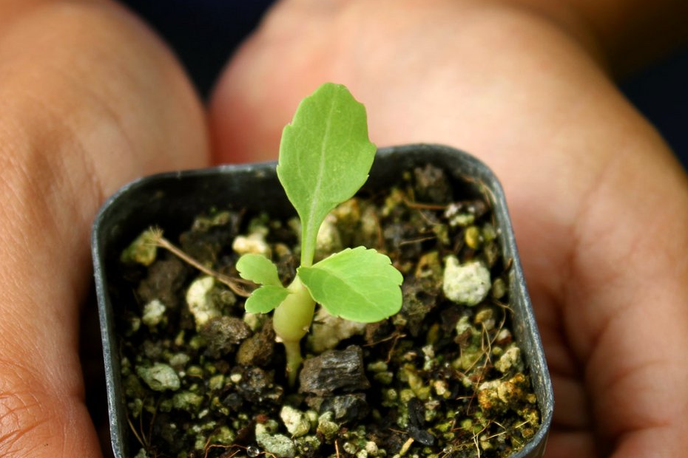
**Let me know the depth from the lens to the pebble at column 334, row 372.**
20.3 cm

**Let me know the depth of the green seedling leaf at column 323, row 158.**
20.1 cm

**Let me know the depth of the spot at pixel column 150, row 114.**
25.9 cm

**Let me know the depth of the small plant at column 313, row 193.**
20.2 cm

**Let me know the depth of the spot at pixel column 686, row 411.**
23.1 cm

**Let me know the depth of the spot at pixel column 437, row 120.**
26.6 cm

